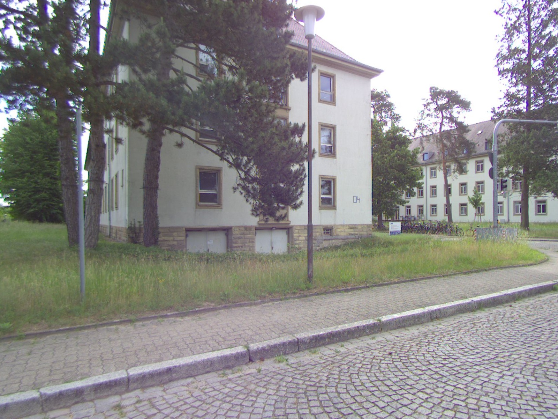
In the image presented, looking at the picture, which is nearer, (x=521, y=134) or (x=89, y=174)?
(x=89, y=174)

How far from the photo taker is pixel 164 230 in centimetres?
1798

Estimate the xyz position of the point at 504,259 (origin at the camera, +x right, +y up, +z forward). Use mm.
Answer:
(6773, -1449, 10242)

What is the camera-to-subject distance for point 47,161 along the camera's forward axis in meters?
45.4

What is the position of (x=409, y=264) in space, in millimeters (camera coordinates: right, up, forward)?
(3381, -1367, 8817)

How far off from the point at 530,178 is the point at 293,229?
65.0 feet

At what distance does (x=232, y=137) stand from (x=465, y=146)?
1909 inches

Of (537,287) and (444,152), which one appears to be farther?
(444,152)

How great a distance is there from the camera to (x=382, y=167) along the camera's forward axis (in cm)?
3631

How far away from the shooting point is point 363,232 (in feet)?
82.7

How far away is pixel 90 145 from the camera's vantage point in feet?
38.9

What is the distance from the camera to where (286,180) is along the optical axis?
592 inches

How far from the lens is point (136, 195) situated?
17306 mm

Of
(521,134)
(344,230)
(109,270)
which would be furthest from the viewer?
(521,134)

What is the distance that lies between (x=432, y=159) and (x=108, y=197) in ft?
191

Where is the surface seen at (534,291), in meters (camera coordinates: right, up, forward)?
(5.60, -1.71, 7.45)

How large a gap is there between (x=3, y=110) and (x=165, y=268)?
20.6 ft

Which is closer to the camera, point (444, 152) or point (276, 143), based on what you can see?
point (276, 143)

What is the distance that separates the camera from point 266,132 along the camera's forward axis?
9.62m

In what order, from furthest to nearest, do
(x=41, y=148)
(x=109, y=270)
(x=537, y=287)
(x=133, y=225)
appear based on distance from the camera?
(x=41, y=148) > (x=133, y=225) > (x=537, y=287) > (x=109, y=270)

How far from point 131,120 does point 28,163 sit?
41261mm

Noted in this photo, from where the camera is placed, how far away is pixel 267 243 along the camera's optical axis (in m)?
21.5

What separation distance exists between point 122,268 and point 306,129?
4.59 meters
